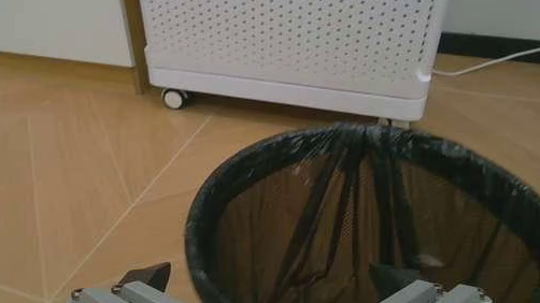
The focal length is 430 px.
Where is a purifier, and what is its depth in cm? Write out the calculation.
Location: (289, 6)
Opposite edges: (143, 15), (444, 15)
Span in pixels = 444 − 143 = 301 px
Actual span ≈ 54.5 cm
Distance from the camera = focal length × actual span ÷ span in pixels = 430 × 54.5 ÷ 301 = 77.9 cm
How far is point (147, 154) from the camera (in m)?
0.809
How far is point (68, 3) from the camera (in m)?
0.906
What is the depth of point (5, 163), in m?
0.790
